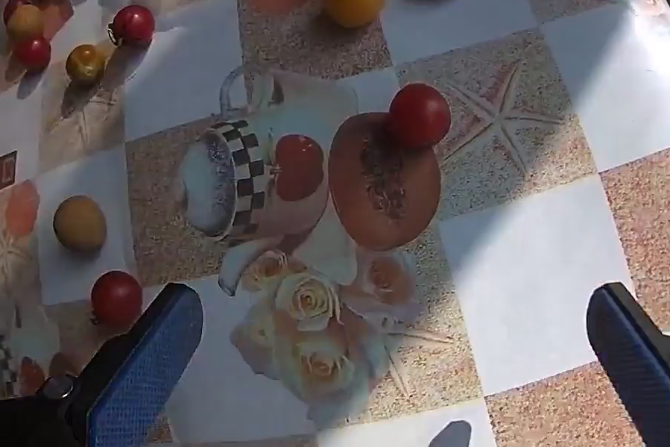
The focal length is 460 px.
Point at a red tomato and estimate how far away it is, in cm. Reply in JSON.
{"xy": [418, 114], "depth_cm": 16.0}
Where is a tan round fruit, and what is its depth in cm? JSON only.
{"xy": [78, 222], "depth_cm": 15.5}
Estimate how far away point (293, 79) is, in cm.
18.7
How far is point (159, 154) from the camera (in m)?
0.181
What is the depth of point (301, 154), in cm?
17.7
